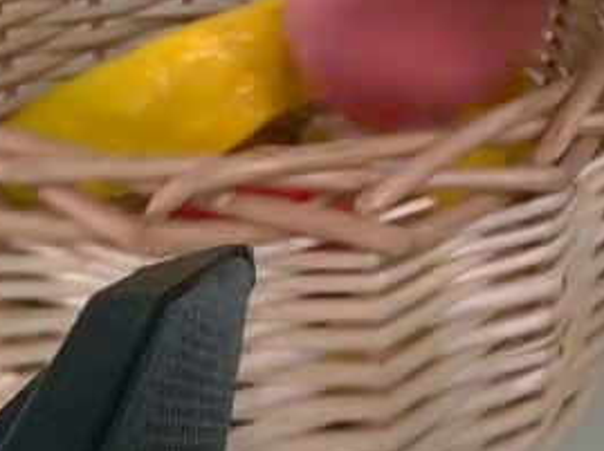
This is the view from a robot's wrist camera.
How far back from the lens is the banana at (165, 88)? [mm]
Answer: ~224 mm
Which of the spot at (560, 61) and the spot at (88, 234) is at the front, depth-wise?
Answer: the spot at (88, 234)
Please report the distance between the lens and the spot at (196, 427). [mm]
Answer: ~85 mm
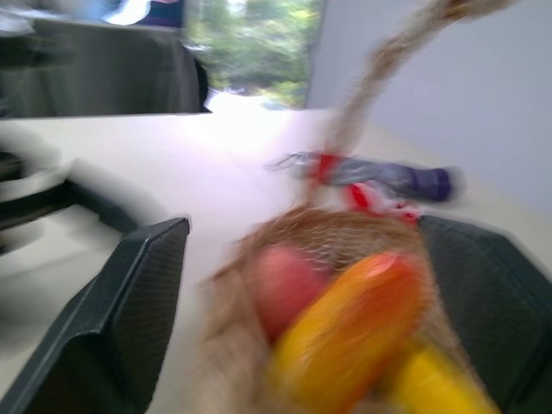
How far back from the lens is the spot at (248, 284)? [mm]
Answer: ~193 mm
Which of the spot at (490, 296) and the mango at (354, 320) is at the front, depth-wise?
Answer: the spot at (490, 296)
Please report the distance between the lens and the spot at (446, 257). [mm]
Answer: ~86 mm
